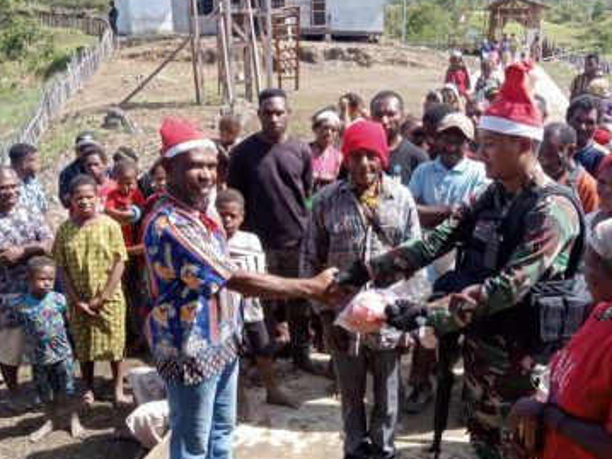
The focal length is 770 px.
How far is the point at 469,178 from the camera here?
489 centimetres

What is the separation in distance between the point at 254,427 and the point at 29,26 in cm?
3381

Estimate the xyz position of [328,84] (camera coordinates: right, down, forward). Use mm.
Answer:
(683, -4421, 23727)

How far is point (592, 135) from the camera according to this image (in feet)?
18.3

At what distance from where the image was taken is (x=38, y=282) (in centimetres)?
534

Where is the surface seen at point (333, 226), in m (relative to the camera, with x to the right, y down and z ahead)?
(0.14, -0.02, 3.96)

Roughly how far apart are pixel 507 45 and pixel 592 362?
24.2m

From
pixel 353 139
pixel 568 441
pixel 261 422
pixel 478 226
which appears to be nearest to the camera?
pixel 568 441

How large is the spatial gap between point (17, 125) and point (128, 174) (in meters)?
15.6

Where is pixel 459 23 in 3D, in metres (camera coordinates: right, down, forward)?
(9.67, -12.97, 48.78)

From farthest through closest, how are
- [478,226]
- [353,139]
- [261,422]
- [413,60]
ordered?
1. [413,60]
2. [261,422]
3. [353,139]
4. [478,226]

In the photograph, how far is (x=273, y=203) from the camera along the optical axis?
5403 mm

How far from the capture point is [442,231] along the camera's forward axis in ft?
10.7

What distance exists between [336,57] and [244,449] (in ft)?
84.3

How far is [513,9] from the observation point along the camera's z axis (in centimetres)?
3340

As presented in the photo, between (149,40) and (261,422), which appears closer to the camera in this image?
(261,422)

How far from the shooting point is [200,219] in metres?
3.12

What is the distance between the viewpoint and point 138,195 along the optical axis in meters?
6.32

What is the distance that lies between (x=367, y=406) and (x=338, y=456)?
50cm

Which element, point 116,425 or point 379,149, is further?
point 116,425

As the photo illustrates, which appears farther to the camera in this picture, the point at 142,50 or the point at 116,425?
the point at 142,50

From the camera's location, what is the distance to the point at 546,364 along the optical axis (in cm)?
294

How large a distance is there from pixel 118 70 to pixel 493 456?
82.3 feet
